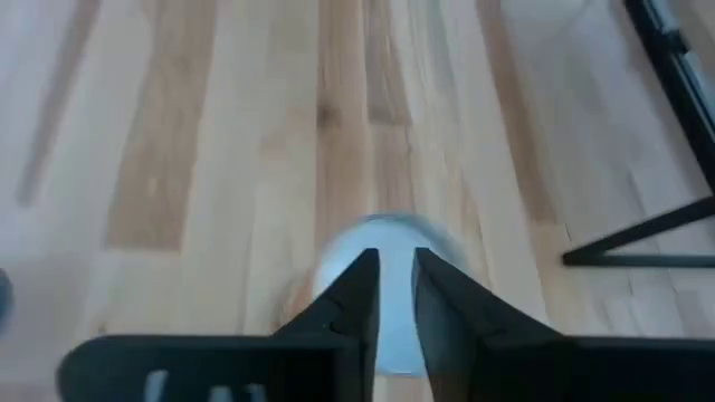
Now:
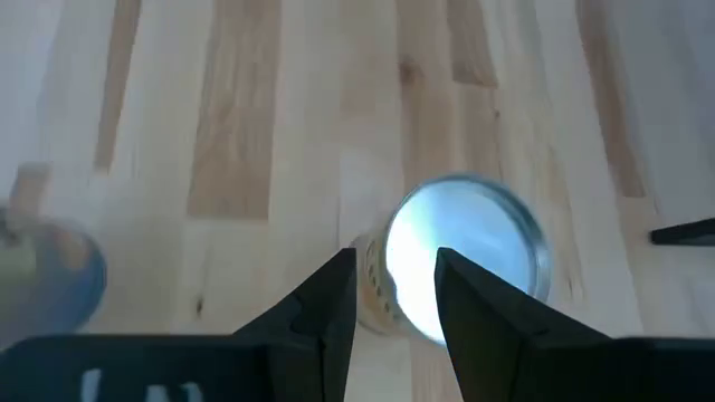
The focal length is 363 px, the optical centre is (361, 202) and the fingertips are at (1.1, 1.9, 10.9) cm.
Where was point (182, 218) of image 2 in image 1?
[97, 248]
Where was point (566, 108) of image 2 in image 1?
[480, 145]
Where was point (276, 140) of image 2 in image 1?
[195, 178]
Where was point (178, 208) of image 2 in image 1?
[93, 240]
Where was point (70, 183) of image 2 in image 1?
out of view
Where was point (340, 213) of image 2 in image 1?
[251, 247]
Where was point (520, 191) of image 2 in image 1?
[433, 220]
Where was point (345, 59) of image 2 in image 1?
[267, 105]
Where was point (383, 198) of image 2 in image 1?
[294, 231]
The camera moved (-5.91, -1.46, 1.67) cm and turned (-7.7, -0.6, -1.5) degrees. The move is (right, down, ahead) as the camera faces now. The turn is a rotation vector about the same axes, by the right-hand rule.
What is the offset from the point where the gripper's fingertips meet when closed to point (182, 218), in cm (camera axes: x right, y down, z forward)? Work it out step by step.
Match in image 1: (97, 248)
Lens distortion: small
Without the rotation = (97, 248) rotated by (7.7, 0.6, 1.5) degrees = (104, 192)
Parallax in x = 104 − 182 = -78 px
Pixels from centre = 104 − 361 = -257 px
Depth = (focal length × move right − pixels from centre × move ahead) ÷ parallax = (363 × (-5.91) − (-257) × 1.67) ÷ (-78) = (-2145.33 − (-429.19)) ÷ (-78) = -1716.14 ÷ (-78) = 22.0 cm
Right of the camera = (x − centre x) × depth ÷ focal length = (182 − 361) × 22.0 ÷ 363 = -10.8 cm
Down from the camera = (y − centre y) × depth ÷ focal length = (218 − 202) × 22.0 ÷ 363 = 1.0 cm
Offset = (right, down, depth) − fingertips = (-10.8, 1.0, 22.0) − (1.1, 1.9, 10.9) = (-11.9, -0.9, 11.1) cm
Between the fingers? no
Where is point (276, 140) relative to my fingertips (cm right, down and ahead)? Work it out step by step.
Match in image 1: (195, 178)
Lens distortion: small
Without the rotation = (195, 178) rotated by (7.7, 0.6, 1.5) degrees = (198, 124)
Parallax in x = 198 − 276 = -78 px
Pixels from centre = 198 − 361 = -163 px
Depth = (focal length × move right − pixels from centre × move ahead) ÷ parallax = (363 × (-5.91) − (-163) × 1.67) ÷ (-78) = (-2145.33 − (-272.21)) ÷ (-78) = -1873.12 ÷ (-78) = 24.0 cm
Right of the camera = (x − centre x) × depth ÷ focal length = (276 − 361) × 24.0 ÷ 363 = -5.6 cm
Down from the camera = (y − centre y) × depth ÷ focal length = (140 − 202) × 24.0 ÷ 363 = -4.1 cm
Offset = (right, down, depth) − fingertips = (-5.6, -4.1, 24.0) − (1.1, 1.9, 10.9) = (-6.7, -6.0, 13.1) cm
Between the fingers? no
